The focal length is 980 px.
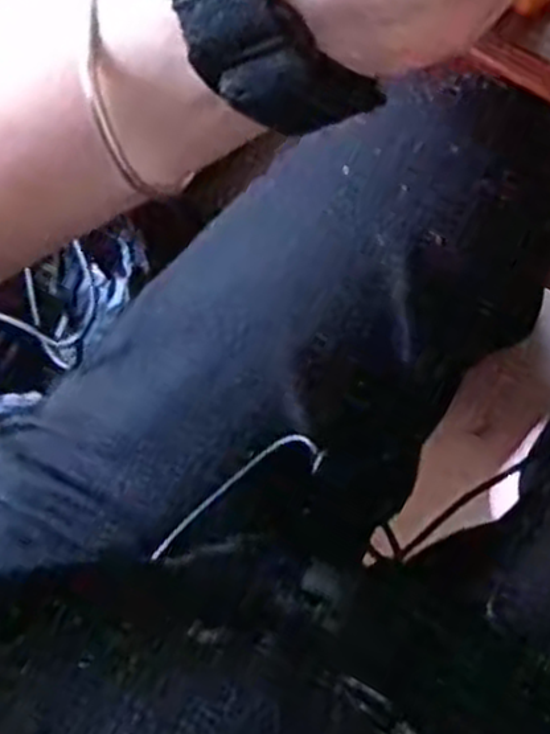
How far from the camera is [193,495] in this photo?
0.440m

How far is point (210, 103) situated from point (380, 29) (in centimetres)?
4.3

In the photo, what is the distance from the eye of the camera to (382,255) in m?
0.421

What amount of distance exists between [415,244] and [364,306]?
0.035 m

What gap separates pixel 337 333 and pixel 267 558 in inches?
3.94

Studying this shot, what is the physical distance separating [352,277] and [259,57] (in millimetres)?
235

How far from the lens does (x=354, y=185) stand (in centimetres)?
42.3

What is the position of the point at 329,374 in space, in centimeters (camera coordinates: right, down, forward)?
(2.4, 0.2, 43.0)

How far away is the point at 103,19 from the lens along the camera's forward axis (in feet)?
0.675

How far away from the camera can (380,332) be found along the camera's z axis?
16.87 inches

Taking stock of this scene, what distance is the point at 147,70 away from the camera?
0.208m

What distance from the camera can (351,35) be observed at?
0.652 feet

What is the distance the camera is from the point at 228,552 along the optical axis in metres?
0.436

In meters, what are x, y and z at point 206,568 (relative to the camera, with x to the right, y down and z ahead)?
(-0.028, 0.082, 0.433)

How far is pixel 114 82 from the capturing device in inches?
8.28

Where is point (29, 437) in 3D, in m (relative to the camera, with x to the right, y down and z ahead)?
(-0.116, 0.031, 0.489)

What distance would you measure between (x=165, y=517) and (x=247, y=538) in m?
0.037
